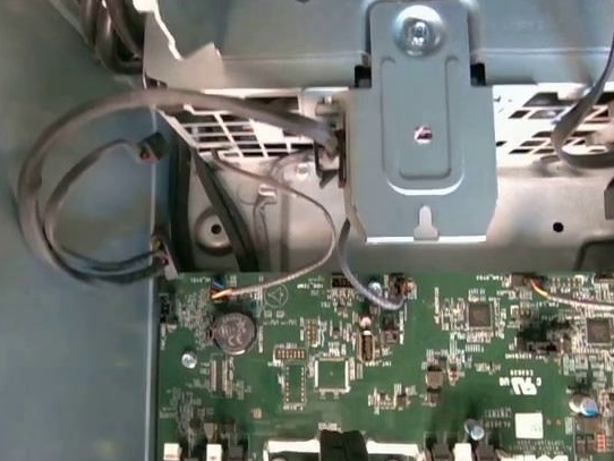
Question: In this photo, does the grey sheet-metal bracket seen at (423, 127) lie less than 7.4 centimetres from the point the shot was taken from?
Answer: Nope.

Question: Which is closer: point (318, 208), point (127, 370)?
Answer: Point (127, 370).

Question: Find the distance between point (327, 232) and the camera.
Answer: 24.6 centimetres.

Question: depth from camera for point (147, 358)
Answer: 21.8 centimetres.

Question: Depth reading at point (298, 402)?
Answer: 22.1 centimetres.

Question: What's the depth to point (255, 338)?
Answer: 22.2 centimetres.

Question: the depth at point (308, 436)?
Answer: 21.9 centimetres.

